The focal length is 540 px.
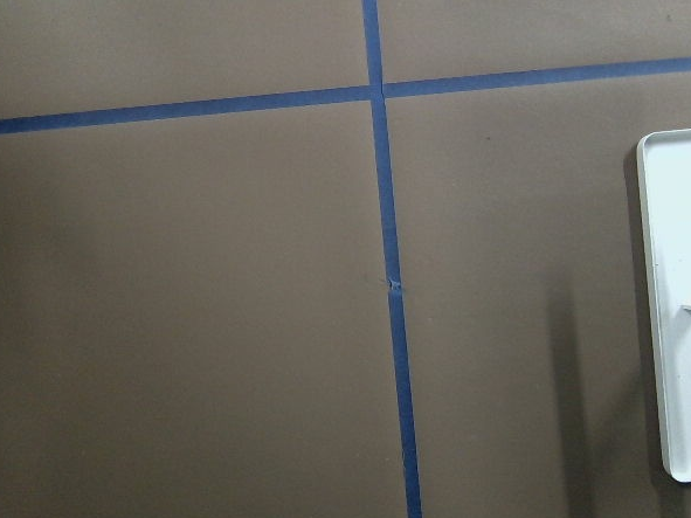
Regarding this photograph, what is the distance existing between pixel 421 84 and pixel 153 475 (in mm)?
327

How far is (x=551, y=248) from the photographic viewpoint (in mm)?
377

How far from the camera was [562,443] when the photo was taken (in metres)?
0.378

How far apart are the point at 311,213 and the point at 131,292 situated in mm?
136

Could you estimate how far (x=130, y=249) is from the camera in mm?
373

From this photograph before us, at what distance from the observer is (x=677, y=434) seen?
378 millimetres

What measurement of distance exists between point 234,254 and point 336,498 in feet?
0.603

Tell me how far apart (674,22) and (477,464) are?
0.334 meters

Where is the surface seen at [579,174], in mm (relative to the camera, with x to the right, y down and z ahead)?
(161, -58, 377)

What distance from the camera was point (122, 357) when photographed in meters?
0.373

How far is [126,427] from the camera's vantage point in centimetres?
37.3

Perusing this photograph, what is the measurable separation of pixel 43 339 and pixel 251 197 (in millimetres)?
174

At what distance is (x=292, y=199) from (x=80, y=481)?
0.245 m

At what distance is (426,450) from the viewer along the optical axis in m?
0.377

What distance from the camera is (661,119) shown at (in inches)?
14.84

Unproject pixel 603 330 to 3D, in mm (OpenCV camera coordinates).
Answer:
(179, 49, 378)

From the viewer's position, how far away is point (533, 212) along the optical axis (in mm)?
376

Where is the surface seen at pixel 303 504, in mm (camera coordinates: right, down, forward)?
(-29, 171, 376)
